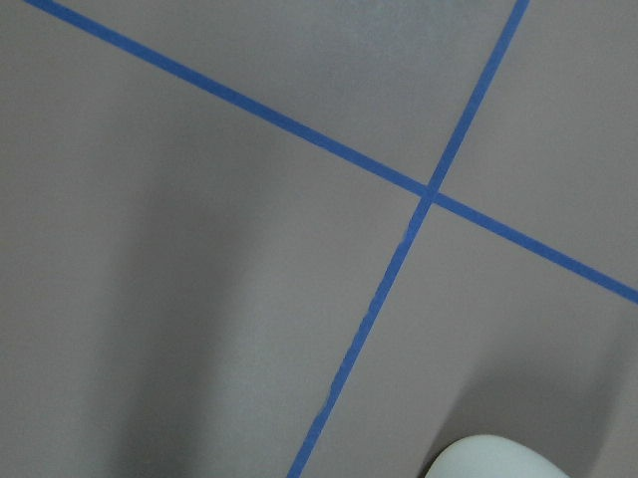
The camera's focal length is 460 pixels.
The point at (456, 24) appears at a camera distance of 15.2 inches.
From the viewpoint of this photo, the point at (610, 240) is 16.1 inches away.
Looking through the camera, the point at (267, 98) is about 15.0 inches away.
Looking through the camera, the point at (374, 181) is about 15.1 inches away.
